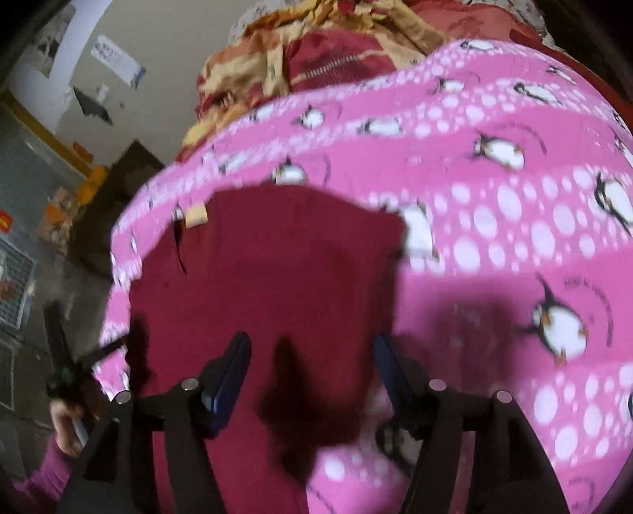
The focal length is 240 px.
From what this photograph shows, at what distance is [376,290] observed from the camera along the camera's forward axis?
151 millimetres

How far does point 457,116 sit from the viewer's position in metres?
0.17

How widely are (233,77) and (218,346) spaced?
63.2cm

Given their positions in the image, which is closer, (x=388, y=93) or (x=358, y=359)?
(x=358, y=359)

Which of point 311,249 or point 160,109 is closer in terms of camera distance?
point 311,249

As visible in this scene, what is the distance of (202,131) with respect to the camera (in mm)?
439

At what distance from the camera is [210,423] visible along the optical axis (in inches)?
2.49

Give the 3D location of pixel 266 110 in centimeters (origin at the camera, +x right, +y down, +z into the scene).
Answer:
(-7.9, -28.3, 35.0)

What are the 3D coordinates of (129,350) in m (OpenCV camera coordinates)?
(-0.286, 0.123, 0.286)

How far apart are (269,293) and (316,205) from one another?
0.252 feet

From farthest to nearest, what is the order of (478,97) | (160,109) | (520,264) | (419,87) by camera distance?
(160,109) > (419,87) > (478,97) > (520,264)

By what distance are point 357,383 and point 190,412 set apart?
0.10 meters

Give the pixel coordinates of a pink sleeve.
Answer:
(44, 475)

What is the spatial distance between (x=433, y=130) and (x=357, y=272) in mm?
159

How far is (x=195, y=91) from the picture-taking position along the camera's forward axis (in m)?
0.97

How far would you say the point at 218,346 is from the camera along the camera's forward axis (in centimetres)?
20.6

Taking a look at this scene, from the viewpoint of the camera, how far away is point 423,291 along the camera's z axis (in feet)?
0.49

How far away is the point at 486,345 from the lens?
4.63 inches
